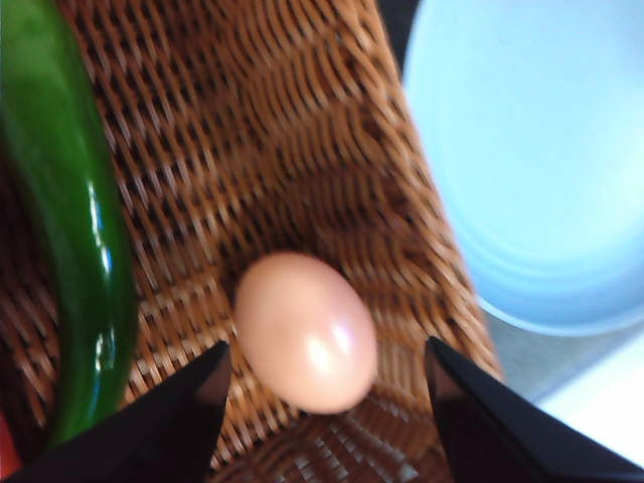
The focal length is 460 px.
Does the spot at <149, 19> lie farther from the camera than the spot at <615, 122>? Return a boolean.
False
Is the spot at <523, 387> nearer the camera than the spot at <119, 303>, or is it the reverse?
The spot at <119, 303>, by the look of it.
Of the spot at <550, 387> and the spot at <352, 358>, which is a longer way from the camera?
the spot at <550, 387>
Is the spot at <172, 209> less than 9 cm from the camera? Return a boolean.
False
